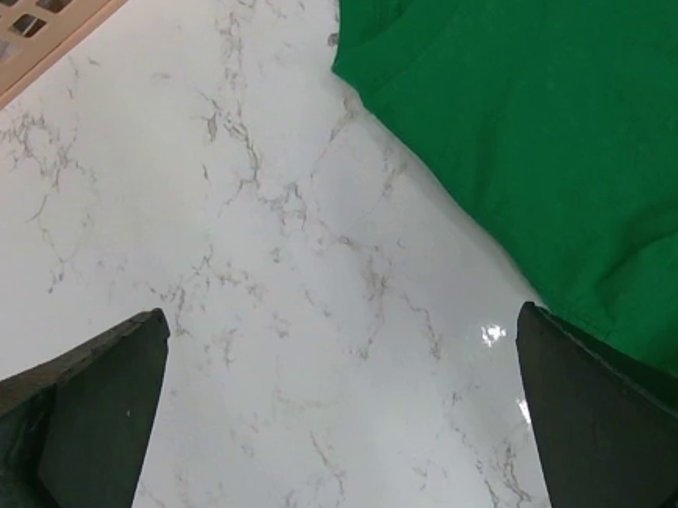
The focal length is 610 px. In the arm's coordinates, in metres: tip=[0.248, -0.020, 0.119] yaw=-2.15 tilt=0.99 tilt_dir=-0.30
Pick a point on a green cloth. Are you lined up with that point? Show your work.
Green cloth: pixel (599, 47)
Spot straight below the gripper: (446, 305)
Gap right in the picture: about 0.061 m
Gap up in the picture: about 0.097 m
Picture right, in the arm's axes = (cos(yaw), sin(yaw)) = (cos(-2.15), sin(-2.15)) = (-0.547, -0.837)
Picture up, in the arm's axes = (-sin(yaw), cos(yaw)) = (0.837, -0.547)
Move = gap right * picture right + gap up * picture up = 0.061 * (-0.547, -0.837) + 0.097 * (0.837, -0.547) = (0.048, -0.104) m
New position = tip + move = (0.248, -0.020) + (0.048, -0.104) = (0.296, -0.124) m
Length of the move = sqrt(0.048^2 + (-0.104)^2) = 0.115 m
Lined up (within 0.02 m)? 0.115 >= 0.02, so no
